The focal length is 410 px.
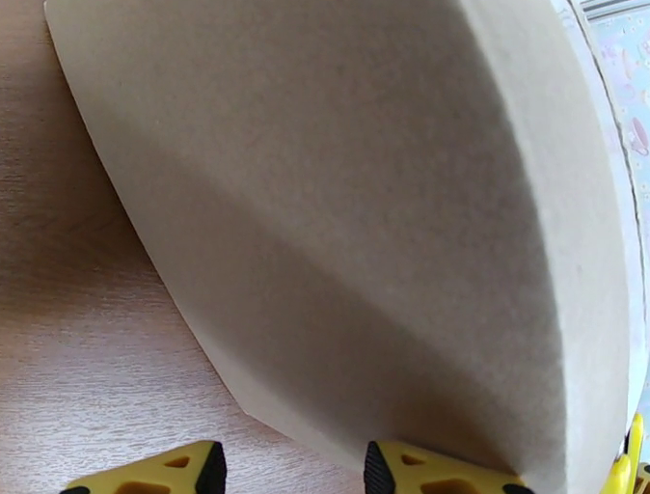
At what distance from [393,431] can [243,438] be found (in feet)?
0.436

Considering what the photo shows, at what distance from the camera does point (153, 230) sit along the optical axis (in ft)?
0.482

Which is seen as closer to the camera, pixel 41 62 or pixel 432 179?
pixel 432 179

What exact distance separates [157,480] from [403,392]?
53mm

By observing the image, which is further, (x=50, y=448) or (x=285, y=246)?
(x=50, y=448)

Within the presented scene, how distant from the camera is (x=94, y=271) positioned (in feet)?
0.517

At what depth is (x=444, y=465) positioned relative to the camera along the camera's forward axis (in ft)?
0.236

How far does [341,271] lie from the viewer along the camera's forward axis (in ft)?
0.243

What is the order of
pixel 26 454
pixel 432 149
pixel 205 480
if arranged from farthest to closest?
pixel 26 454, pixel 205 480, pixel 432 149

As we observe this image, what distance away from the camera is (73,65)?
12.9 centimetres

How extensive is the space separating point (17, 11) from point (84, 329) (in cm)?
16.5

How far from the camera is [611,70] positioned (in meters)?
0.529

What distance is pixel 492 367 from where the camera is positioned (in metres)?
0.059

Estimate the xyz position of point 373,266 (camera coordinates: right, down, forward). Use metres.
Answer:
(0.008, 0.003, 0.067)

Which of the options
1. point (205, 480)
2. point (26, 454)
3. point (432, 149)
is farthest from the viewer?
point (26, 454)

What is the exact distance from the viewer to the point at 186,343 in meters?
0.182

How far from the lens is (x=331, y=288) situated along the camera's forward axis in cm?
7.9

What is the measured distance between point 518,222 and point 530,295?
11 millimetres

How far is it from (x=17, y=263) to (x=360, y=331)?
0.491ft

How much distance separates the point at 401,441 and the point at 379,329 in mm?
38

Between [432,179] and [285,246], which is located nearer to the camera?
[432,179]

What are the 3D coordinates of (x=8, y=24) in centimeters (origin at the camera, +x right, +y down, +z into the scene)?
(-15.3, -11.1, 12.5)

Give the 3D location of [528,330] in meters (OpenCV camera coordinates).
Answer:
(0.029, 0.012, 0.051)
